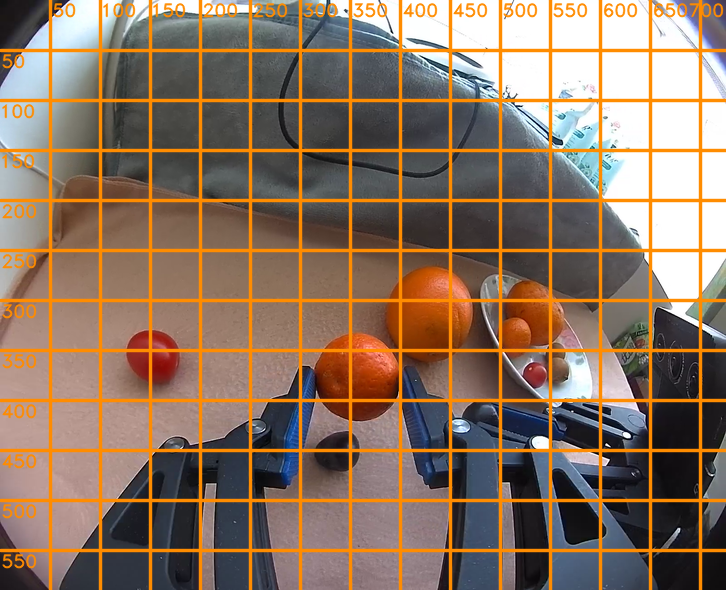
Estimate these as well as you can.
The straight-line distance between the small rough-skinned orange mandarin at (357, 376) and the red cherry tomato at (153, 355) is 11 cm.
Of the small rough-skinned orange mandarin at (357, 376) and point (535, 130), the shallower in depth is the small rough-skinned orange mandarin at (357, 376).
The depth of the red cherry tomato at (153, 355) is 12 cm.
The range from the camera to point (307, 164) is 22 cm.
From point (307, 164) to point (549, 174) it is 25 cm.
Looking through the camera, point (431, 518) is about 13 cm away.
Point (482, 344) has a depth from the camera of 25 cm.
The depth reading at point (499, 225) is 27 cm.
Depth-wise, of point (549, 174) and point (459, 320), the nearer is point (459, 320).
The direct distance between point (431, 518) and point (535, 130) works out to 35 cm.
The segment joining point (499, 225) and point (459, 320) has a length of 16 cm.
